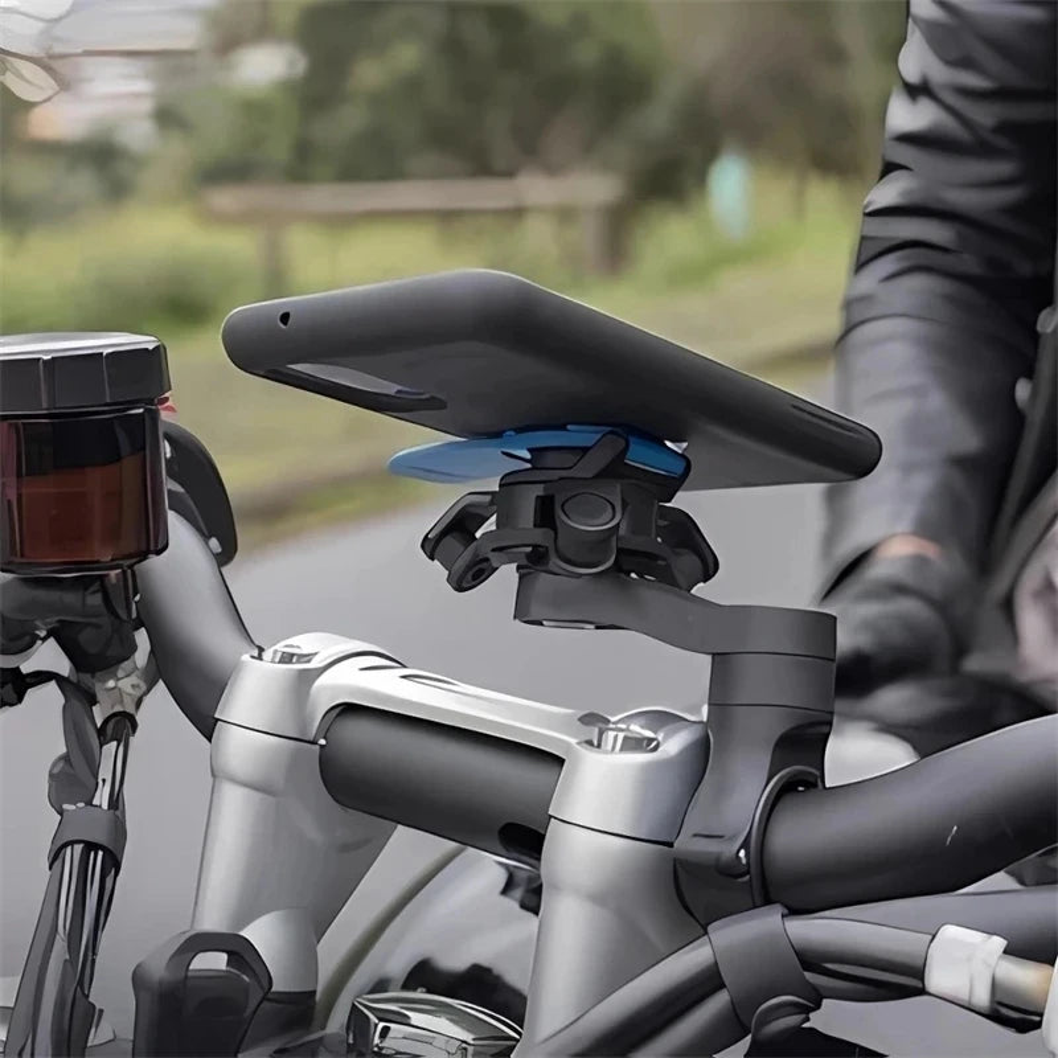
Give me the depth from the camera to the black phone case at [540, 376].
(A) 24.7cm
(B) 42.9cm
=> B
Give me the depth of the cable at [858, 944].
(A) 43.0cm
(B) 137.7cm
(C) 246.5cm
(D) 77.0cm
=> A
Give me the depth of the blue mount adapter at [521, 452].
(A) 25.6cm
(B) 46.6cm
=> B
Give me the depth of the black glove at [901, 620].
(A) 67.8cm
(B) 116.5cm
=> A
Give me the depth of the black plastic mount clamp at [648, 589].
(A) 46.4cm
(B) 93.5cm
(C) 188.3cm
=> A
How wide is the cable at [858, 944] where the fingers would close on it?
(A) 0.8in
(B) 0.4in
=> B
